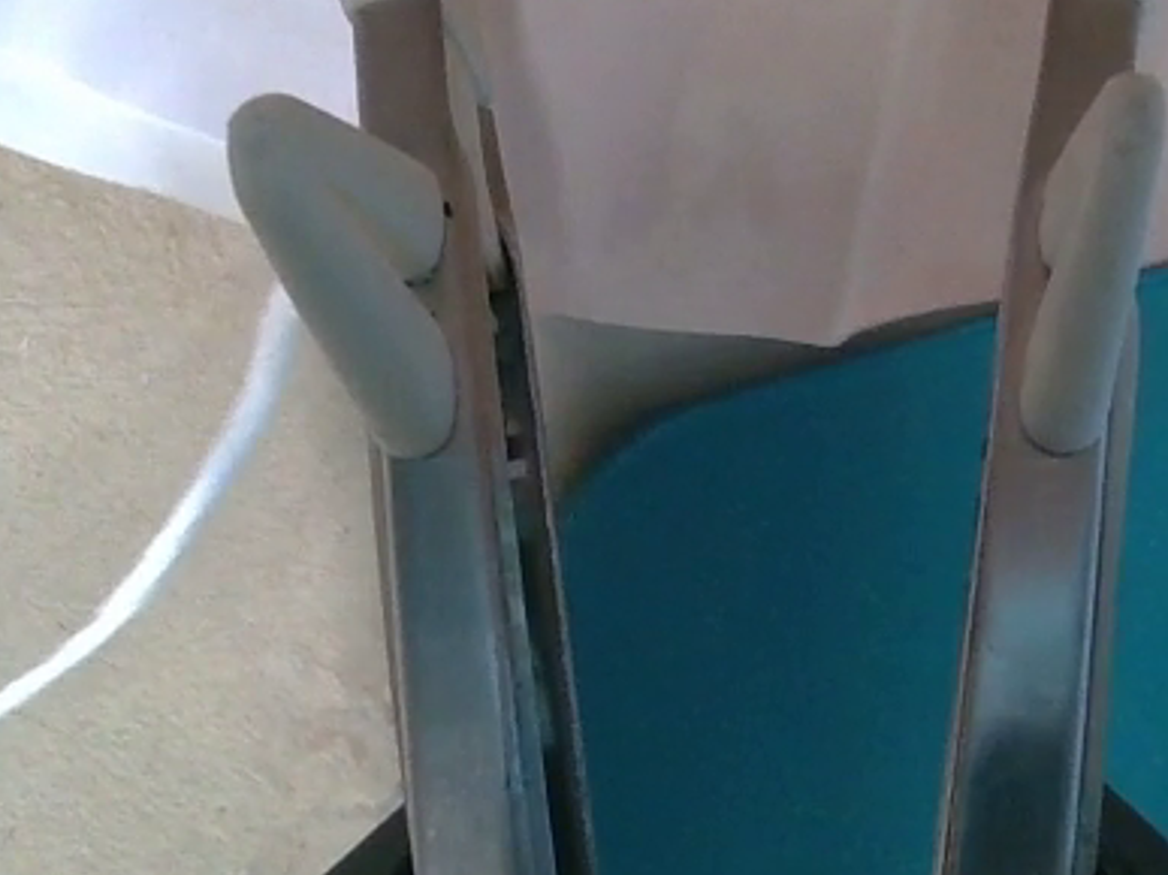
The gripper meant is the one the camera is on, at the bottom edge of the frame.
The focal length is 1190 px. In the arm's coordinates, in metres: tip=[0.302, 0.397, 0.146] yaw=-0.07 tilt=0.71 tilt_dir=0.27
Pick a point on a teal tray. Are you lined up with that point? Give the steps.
Teal tray: at (771, 550)
Spot straight below the gripper: (758, 833)
Gap right in the image: about 0.105 m
Gap up in the image: about -0.039 m (measured in the arm's xy plane; from this camera angle, the point appears above the landing spot)
Image right, in the arm's axes = (cos(yaw), sin(yaw)) = (cos(-0.07), sin(-0.07)) = (0.998, -0.070)
Image up, in the arm's axes = (-sin(yaw), cos(yaw)) = (0.070, 0.998)
Move = gap right * image right + gap up * image up = 0.105 * (0.998, -0.070) + (-0.039) * (0.070, 0.998) = (0.102, -0.046) m
New position = tip + move = (0.302, 0.397) + (0.102, -0.046) = (0.404, 0.351) m
Length of the move = sqrt(0.102^2 + (-0.046)^2) = 0.112 m
Lined up (within 0.02 m)? 0.112 >= 0.02, so no
